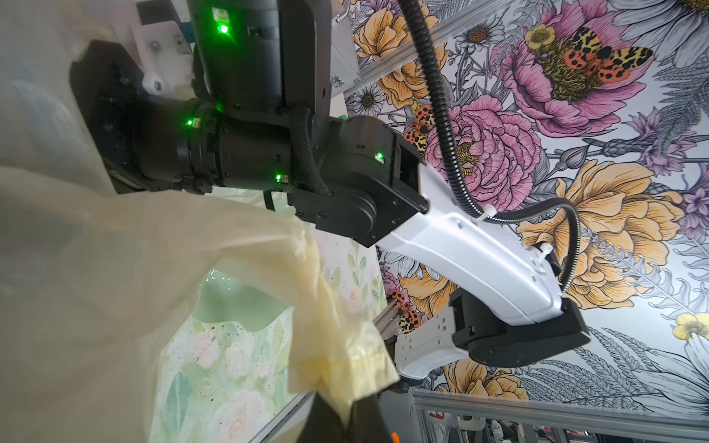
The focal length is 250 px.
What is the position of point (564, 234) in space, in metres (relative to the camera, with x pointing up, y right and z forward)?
(-0.051, 0.564, 0.639)

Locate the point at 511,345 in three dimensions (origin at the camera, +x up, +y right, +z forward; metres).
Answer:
(-0.123, 0.166, 0.248)

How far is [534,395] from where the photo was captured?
674 mm

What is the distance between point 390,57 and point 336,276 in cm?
69.0

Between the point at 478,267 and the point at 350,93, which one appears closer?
the point at 478,267

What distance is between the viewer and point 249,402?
1.105 ft

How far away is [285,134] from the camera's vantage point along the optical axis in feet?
0.510

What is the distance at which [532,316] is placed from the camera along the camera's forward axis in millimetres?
235

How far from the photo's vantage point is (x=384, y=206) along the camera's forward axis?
16.6cm

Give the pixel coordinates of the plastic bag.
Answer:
(325, 336)

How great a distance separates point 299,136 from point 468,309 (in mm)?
272

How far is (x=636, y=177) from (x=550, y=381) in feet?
1.693

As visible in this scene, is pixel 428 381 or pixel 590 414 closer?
pixel 590 414

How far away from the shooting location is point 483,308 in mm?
277

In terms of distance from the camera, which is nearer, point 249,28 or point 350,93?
point 249,28

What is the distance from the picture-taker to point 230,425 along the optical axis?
1.016 feet

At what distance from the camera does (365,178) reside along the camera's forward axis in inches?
6.03

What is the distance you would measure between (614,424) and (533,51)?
2.884 ft
